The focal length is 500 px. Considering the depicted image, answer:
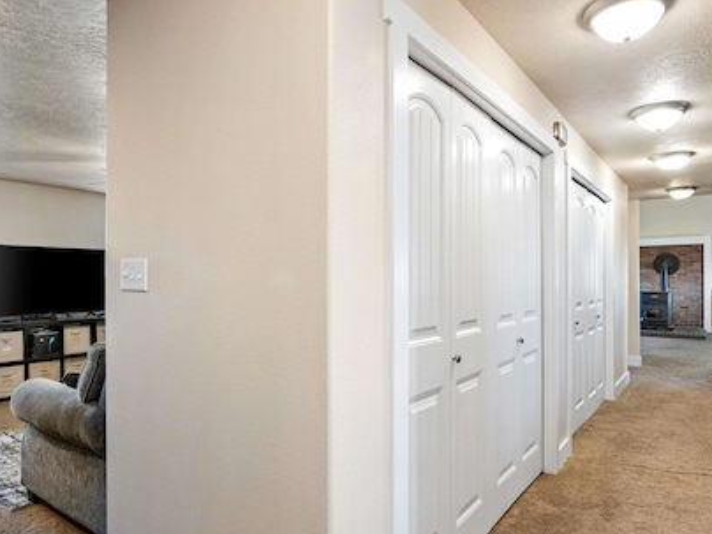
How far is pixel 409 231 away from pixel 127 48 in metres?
1.32

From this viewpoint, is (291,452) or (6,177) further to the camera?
(6,177)

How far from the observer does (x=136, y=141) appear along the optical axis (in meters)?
1.96

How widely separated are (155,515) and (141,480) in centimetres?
14

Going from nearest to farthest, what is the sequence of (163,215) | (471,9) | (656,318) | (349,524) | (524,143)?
(349,524), (163,215), (471,9), (524,143), (656,318)

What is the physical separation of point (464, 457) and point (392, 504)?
69cm

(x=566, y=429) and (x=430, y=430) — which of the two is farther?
(x=566, y=429)

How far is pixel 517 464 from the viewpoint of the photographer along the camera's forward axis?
2736mm

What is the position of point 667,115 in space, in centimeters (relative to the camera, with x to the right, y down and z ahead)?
(206, -99, 336)

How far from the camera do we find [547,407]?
313 centimetres

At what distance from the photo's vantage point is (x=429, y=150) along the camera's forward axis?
6.42 feet

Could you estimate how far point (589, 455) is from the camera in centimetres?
348

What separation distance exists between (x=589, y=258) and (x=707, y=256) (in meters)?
8.54

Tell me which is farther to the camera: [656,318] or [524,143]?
[656,318]

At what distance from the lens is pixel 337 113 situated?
55.0 inches

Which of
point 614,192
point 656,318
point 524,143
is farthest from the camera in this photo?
point 656,318

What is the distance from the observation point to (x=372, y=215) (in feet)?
5.03

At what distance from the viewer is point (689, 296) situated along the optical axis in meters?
11.2

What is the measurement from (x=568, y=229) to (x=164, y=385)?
288 cm

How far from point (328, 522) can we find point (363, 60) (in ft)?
4.29

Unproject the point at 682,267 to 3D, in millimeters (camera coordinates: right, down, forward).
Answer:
(7335, 24, 11257)

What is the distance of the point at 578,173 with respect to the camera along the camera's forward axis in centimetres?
390

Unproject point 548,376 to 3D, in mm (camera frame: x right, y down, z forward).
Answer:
(1216, 694, 3132)
